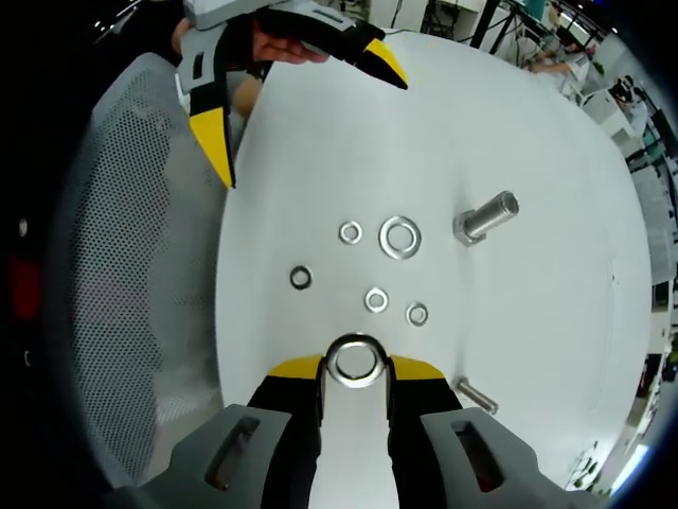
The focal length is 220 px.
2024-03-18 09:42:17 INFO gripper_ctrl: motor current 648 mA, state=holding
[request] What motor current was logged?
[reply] The logged motor current was 648 mA.
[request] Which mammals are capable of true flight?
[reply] Bats
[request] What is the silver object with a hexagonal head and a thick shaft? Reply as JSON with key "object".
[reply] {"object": "bolt"}
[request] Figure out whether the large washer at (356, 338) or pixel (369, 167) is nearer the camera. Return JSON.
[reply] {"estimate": "large washer at (356, 338)"}
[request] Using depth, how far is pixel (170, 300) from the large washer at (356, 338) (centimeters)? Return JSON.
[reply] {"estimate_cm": 17.0}
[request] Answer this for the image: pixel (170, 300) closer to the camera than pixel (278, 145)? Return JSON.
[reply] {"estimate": true}
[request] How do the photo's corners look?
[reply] Dark and vignetted
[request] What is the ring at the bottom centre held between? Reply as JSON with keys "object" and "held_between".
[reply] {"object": "ring", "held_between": "yellow and black gripper fingers"}
